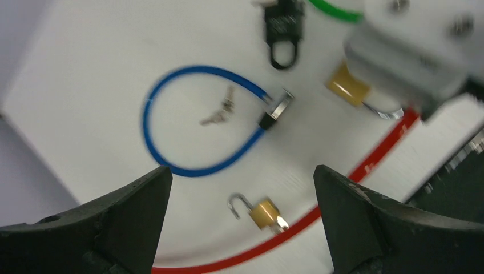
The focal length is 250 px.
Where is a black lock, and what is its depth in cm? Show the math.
Position in the image: (285, 13)
Opposite edges: (265, 34), (302, 34)
Apparent size = 302 − 265 = 37 px
True size ≈ 4.9 cm
Distance = focal length × true size ÷ apparent size = 250 × 4.9 ÷ 37 = 33.1 cm
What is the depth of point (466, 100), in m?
0.288
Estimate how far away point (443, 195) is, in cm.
29.4
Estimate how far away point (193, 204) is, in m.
0.399
